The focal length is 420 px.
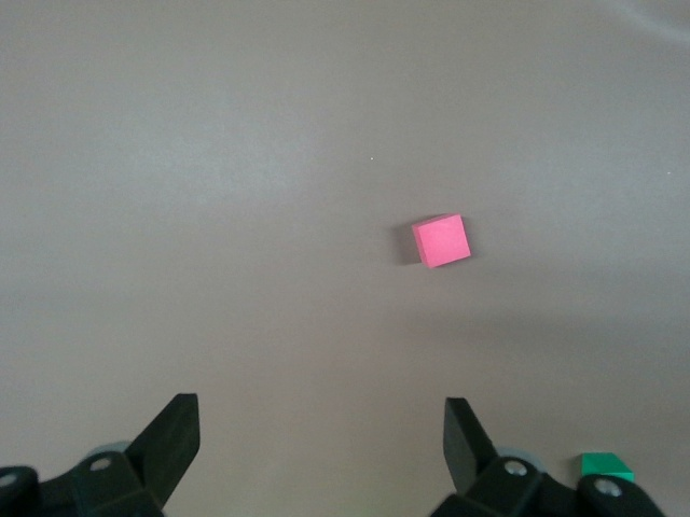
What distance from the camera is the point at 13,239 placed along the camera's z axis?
63.6 cm

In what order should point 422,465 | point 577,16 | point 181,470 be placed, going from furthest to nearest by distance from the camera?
1. point 422,465
2. point 577,16
3. point 181,470

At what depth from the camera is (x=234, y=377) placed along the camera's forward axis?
25.90 inches

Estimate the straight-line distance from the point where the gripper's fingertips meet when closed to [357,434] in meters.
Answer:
0.55

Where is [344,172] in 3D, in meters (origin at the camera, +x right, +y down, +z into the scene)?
(-0.006, -0.133, 0.614)

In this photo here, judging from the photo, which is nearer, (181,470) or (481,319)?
(181,470)

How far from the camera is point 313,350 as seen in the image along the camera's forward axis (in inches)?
25.58

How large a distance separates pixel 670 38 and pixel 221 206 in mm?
681

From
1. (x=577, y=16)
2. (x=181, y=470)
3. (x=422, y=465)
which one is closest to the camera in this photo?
(x=181, y=470)

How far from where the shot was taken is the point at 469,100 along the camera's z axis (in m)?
0.60

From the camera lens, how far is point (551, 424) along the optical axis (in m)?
0.66

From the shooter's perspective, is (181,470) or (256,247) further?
(256,247)

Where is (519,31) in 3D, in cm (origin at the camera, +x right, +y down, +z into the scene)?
(24.1, -32.7, 58.5)

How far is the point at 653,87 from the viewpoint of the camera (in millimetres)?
591

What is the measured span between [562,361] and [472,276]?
0.646 feet

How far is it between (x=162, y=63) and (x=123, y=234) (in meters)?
0.26

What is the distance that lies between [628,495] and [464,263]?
549 millimetres

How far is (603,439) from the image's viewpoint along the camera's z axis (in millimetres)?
661

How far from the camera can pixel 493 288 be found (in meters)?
0.63

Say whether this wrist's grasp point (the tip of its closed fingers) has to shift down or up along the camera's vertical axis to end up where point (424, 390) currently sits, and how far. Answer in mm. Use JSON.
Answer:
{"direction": "down", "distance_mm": 138}

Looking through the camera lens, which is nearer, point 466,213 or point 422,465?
point 466,213

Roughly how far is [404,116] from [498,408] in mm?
472

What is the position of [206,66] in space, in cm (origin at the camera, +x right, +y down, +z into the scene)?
(-20.5, -28.4, 59.8)

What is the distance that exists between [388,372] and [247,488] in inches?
12.04

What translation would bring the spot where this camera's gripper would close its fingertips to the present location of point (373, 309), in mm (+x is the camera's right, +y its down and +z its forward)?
(49, 9, 476)

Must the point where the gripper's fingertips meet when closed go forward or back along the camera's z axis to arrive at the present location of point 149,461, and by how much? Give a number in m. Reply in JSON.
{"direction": "back", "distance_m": 0.048}

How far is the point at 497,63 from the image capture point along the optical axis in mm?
591
